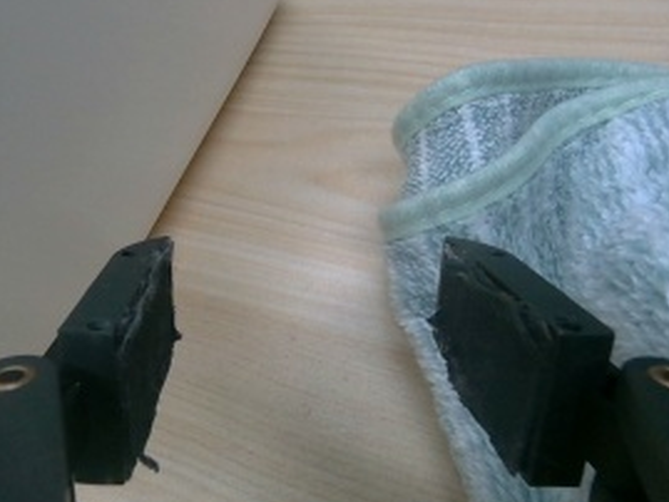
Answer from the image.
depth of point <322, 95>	8.3 in.
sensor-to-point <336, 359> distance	6.0 in.
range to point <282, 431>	5.6 in.
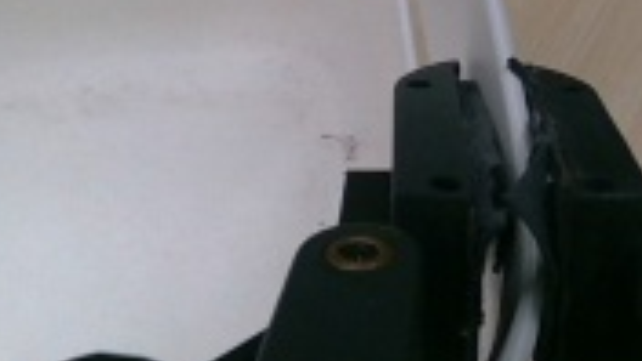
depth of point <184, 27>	9.7 in.
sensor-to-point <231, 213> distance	9.3 in.
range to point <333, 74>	9.3 in.
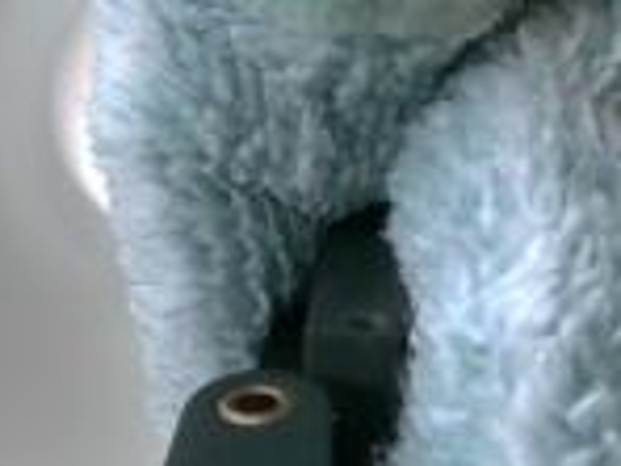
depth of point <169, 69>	3.1 in.
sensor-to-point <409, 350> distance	3.0 in.
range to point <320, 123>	3.2 in.
